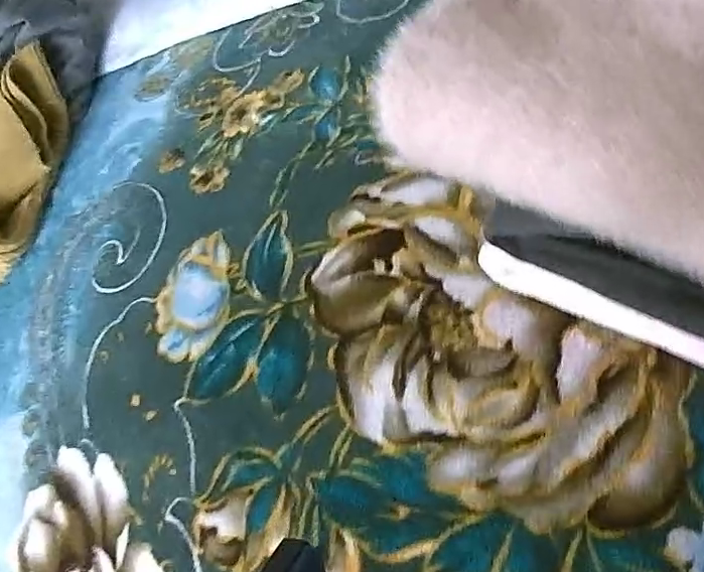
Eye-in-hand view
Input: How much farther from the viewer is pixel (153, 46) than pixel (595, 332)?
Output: 30.6 cm
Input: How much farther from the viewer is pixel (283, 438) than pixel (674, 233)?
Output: 16.4 cm
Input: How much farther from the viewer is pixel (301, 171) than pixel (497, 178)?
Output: 20.4 cm
